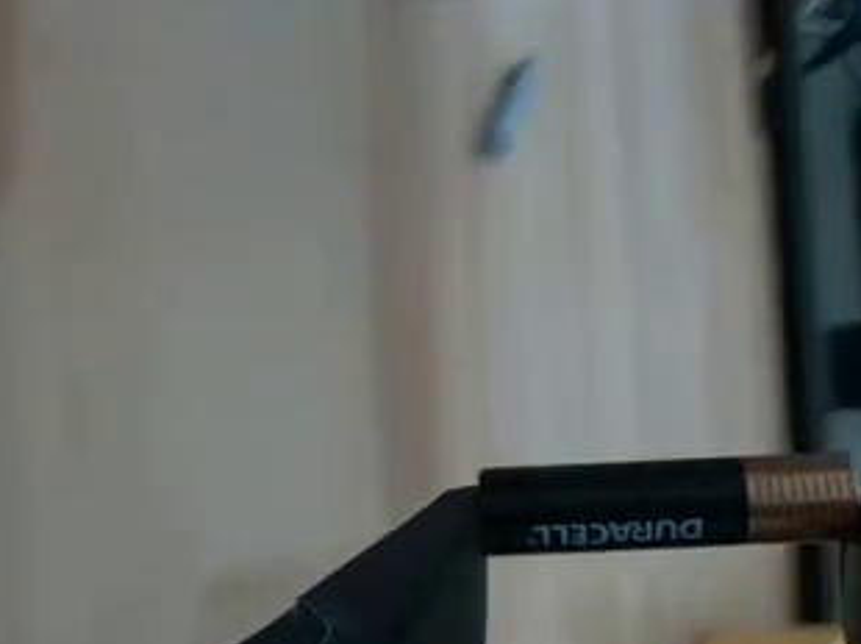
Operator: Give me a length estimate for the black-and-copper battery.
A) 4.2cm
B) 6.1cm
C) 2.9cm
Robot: A) 4.2cm
